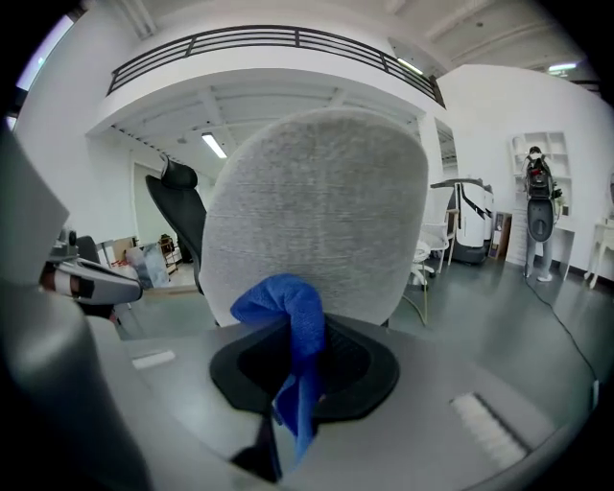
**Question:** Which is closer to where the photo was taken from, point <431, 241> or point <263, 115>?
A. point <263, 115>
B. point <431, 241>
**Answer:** B

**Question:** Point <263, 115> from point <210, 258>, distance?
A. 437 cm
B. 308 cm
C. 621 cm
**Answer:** B

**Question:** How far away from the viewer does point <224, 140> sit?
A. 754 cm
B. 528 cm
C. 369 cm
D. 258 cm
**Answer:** D

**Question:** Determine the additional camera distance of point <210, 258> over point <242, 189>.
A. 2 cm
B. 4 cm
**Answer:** B

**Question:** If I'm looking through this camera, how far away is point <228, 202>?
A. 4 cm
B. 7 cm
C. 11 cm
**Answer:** C

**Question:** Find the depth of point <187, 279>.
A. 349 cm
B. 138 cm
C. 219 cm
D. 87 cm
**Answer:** C

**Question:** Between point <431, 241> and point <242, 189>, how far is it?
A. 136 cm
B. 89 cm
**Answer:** A

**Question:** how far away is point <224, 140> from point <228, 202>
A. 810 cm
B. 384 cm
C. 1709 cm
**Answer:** B

